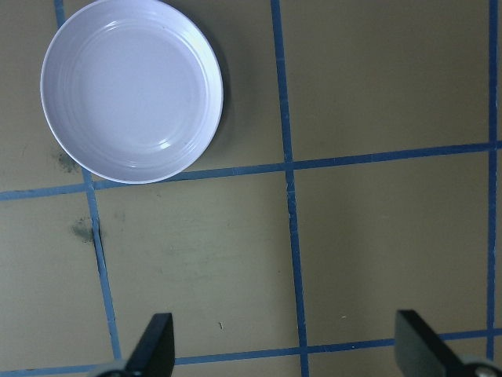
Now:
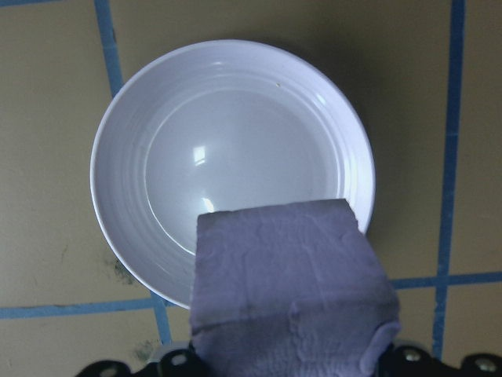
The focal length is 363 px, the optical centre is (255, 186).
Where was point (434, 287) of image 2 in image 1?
[284, 171]
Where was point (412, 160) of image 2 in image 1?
[255, 77]
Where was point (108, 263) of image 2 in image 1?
[54, 156]
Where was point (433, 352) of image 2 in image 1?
[290, 224]
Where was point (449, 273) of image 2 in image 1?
[293, 160]
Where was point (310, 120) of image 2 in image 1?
[184, 49]
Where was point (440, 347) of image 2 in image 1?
[295, 220]
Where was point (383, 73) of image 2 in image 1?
[230, 19]
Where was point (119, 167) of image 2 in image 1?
[60, 80]
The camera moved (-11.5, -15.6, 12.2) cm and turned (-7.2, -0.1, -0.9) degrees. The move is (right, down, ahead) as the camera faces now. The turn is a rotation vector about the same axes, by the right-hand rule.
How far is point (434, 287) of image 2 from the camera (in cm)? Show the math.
Same point in image 1: (284, 171)
Lens distortion: small
Corrected for the turn = (284, 171) rotated by (7.2, 0.1, 0.9) degrees = (286, 125)
Disparity in y = 125 - 287 = -162 px
Pixels from centre = 125 - 186 = -61 px
Depth = (focal length * move down - pixels from centre * move ahead) / disparity = (363 * (-15.6) - (-61) * 12.2) / (-162) = (-5662.8 - (-744.2)) / (-162) = -4918.6 / (-162) = 30.4 cm
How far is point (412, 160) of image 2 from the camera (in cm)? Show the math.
Same point in image 1: (255, 77)
Lens distortion: small
Corrected for the turn = (255, 77) rotated by (7.2, 0.1, 0.9) degrees = (258, 25)
Disparity in x = 258 - 412 = -154 px
Pixels from centre = 258 - 255 = 3 px
Depth = (focal length * move right - pixels from centre * move ahead) / disparity = (363 * (-11.5) - 3 * 12.2) / (-154) = (-4174.5 - 36.6) / (-154) = -4211.1 / (-154) = 27.3 cm
